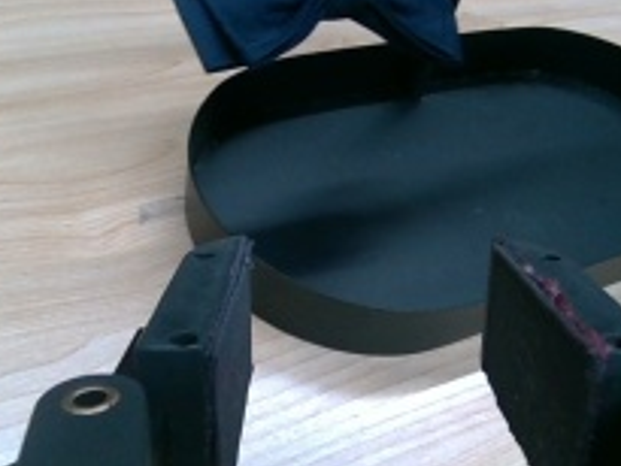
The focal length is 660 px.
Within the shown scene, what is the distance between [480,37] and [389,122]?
0.078 m

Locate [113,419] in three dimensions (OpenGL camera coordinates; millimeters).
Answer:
(-19, -18, -64)

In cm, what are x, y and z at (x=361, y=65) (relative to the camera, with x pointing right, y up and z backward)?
(2.6, 8.6, -34.0)

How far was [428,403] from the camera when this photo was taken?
9.38 inches

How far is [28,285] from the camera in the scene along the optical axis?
0.240 m

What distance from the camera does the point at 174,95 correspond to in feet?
1.085

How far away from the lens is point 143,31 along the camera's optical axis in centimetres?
36.3

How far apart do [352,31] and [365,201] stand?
0.498ft

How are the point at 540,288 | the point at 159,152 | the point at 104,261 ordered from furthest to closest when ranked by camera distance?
1. the point at 159,152
2. the point at 104,261
3. the point at 540,288

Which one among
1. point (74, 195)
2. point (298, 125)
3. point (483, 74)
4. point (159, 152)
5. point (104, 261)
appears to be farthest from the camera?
point (483, 74)

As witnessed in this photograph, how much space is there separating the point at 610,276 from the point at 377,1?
0.508 ft

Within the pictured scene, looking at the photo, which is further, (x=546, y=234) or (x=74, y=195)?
(x=546, y=234)

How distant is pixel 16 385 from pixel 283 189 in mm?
138

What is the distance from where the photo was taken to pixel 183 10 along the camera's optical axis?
0.701 ft

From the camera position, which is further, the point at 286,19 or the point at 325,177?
the point at 325,177

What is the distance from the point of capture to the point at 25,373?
0.217 m

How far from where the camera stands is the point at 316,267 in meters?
0.270

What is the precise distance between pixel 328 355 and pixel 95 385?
0.589 feet

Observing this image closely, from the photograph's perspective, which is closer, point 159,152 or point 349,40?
point 159,152

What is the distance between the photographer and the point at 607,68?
396mm

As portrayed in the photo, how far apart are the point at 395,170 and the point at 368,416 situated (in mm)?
132

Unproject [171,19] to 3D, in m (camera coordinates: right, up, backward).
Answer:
(-0.079, 0.121, -0.376)

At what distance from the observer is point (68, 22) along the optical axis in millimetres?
355
